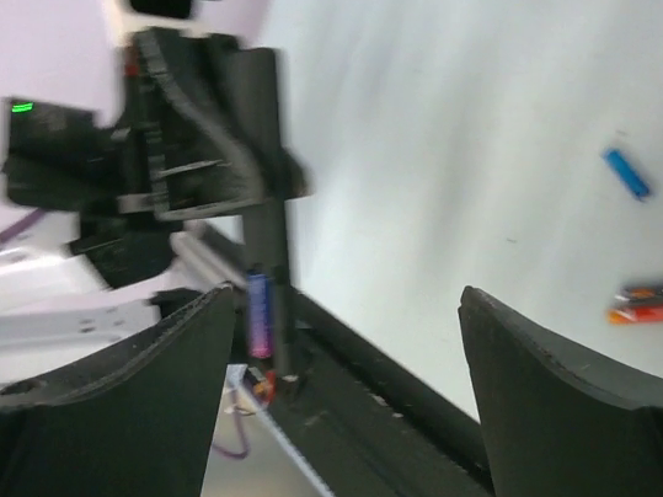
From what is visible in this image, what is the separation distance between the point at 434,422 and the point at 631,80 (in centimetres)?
31.6

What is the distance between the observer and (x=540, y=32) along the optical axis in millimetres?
385

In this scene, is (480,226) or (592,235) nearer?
(592,235)

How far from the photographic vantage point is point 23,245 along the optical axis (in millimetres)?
347

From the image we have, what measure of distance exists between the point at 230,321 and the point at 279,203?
73 millimetres

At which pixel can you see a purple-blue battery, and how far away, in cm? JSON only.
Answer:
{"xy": [258, 311], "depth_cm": 22.8}

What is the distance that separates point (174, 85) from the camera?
0.766ft

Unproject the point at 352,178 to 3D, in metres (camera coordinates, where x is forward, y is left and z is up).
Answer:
(0.539, -0.024, 0.078)

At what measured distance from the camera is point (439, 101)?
45.7 centimetres

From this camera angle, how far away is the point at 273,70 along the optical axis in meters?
0.201

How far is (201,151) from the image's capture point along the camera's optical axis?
0.767ft

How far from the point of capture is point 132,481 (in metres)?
0.084

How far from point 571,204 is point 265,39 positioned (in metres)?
0.548

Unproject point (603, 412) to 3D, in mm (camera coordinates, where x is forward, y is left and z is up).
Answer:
(65, -37, -23)

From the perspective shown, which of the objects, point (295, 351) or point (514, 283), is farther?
point (514, 283)

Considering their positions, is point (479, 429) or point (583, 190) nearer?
point (583, 190)

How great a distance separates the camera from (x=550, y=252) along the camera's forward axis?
359mm

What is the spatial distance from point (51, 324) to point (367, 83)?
0.409 metres
